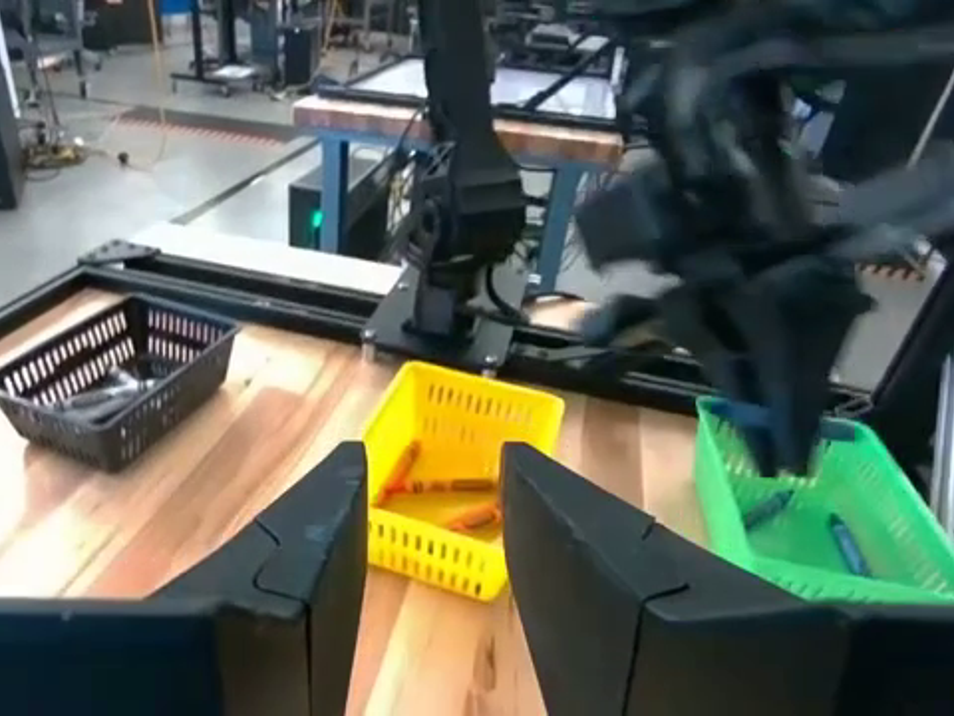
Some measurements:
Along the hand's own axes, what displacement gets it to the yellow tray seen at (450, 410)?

1.5 inches to the right; 5.3 inches down; 12.8 inches forward

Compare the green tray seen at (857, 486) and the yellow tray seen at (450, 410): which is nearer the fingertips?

yellow tray

